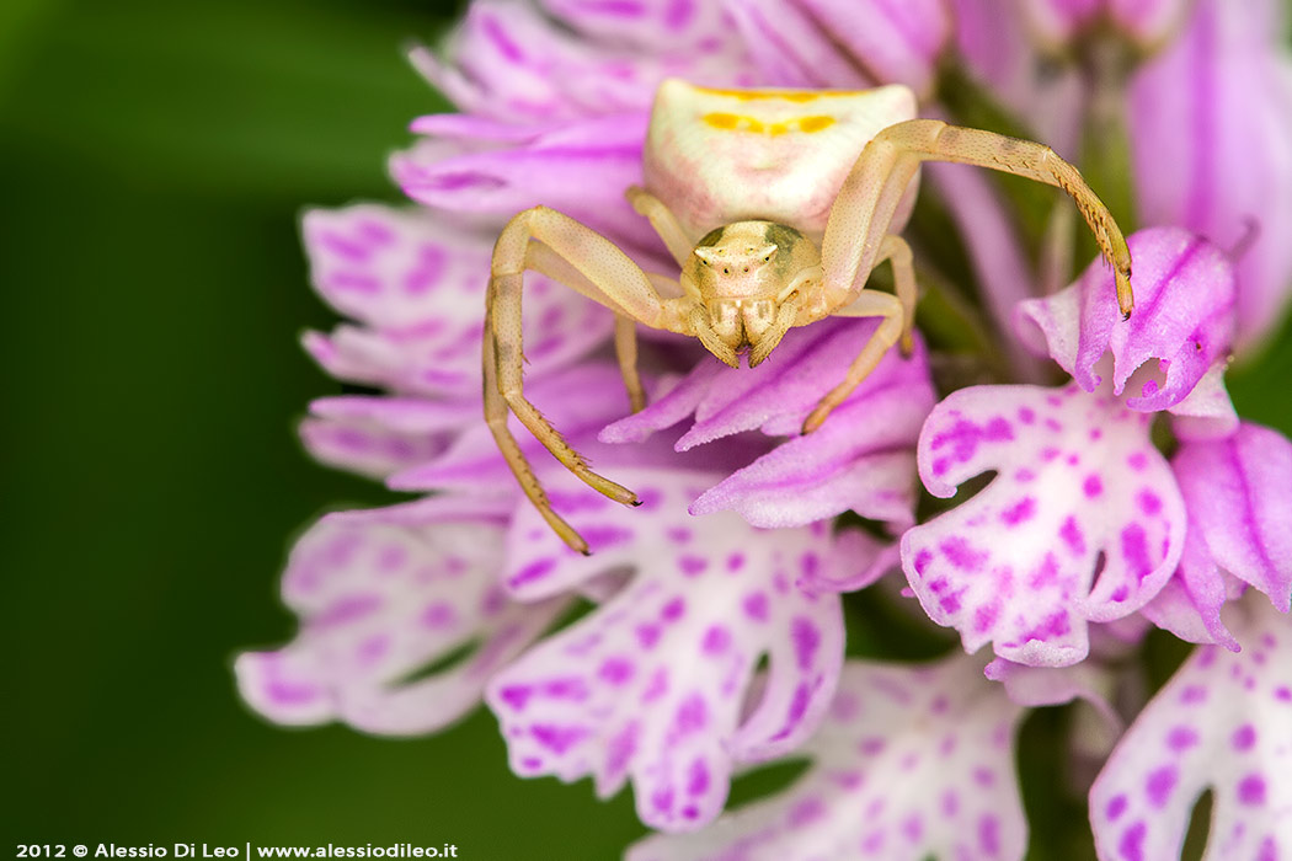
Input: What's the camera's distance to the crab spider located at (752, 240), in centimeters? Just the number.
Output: 5.6
